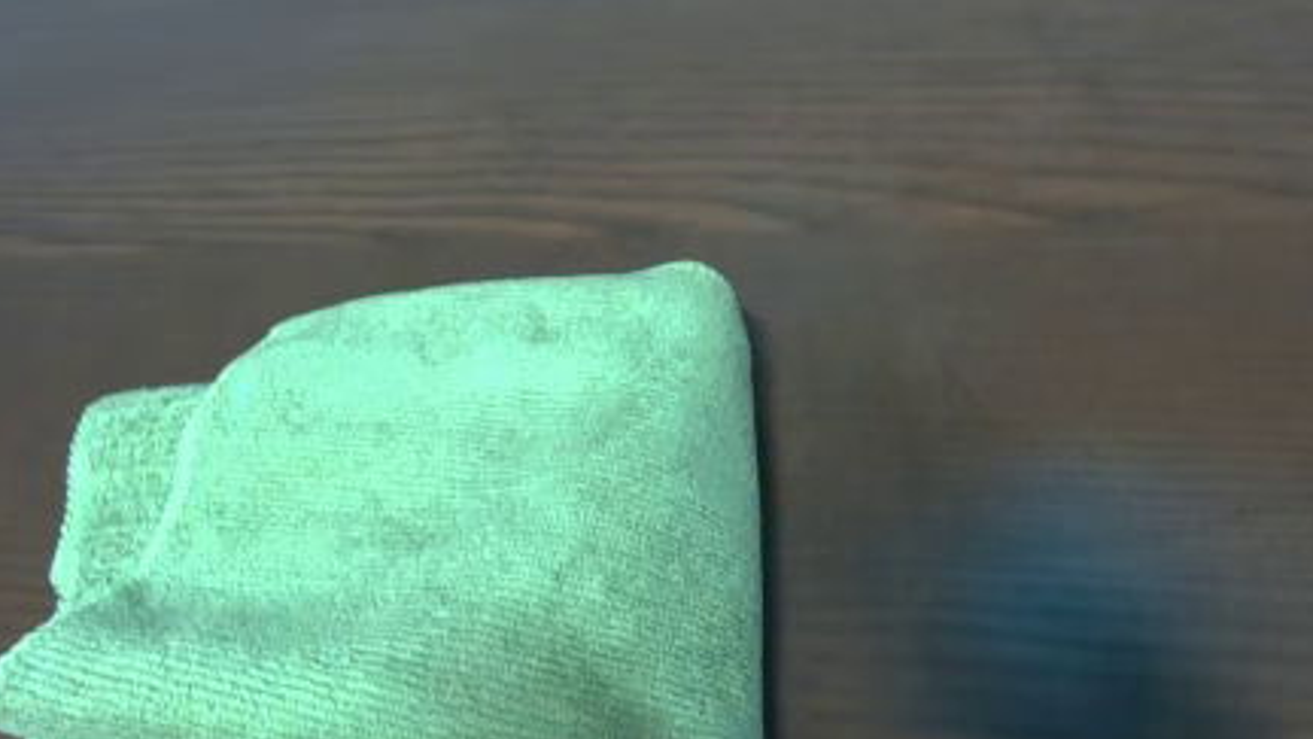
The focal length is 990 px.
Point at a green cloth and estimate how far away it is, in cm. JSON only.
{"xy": [405, 564], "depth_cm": 19.2}
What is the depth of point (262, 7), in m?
0.410
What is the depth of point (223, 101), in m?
0.371
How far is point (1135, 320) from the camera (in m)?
0.260
